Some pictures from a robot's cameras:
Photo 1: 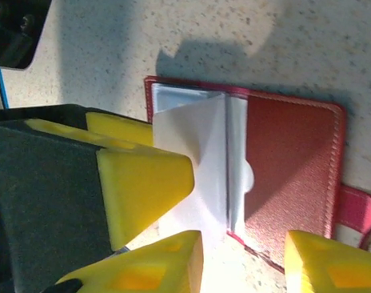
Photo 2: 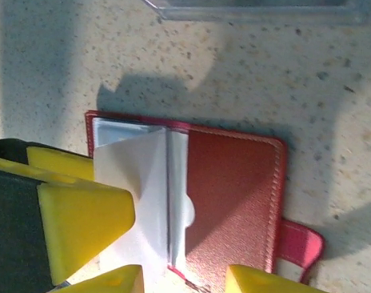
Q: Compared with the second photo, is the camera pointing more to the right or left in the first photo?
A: left
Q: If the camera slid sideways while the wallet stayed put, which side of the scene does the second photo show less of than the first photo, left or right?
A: left
